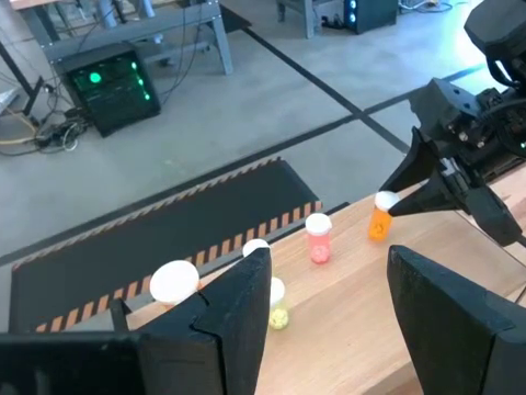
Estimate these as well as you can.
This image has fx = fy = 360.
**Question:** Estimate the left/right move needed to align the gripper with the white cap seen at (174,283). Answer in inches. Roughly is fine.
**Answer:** For the white cap seen at (174,283): 5 inches to the left.

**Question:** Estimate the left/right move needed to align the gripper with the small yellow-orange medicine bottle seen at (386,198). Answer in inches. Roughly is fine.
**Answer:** For the small yellow-orange medicine bottle seen at (386,198): 3 inches to the right.

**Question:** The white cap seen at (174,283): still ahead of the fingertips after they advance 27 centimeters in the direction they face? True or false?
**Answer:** false

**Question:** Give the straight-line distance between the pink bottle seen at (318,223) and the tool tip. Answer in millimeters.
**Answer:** Roughly 270 millimeters.

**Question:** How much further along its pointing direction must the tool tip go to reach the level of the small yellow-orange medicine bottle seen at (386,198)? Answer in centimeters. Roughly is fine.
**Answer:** Still 26 centimeters.

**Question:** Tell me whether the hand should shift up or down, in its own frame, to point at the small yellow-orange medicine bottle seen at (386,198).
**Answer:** In the end effector's frame, pointing straight at the small yellow-orange medicine bottle seen at (386,198) requires the gripper to move down.

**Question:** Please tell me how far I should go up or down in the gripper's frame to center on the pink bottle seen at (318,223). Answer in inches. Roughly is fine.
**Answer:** The up/down offset of the pink bottle seen at (318,223) from the tool axis, in the gripper's own frame, is 4 inches down.

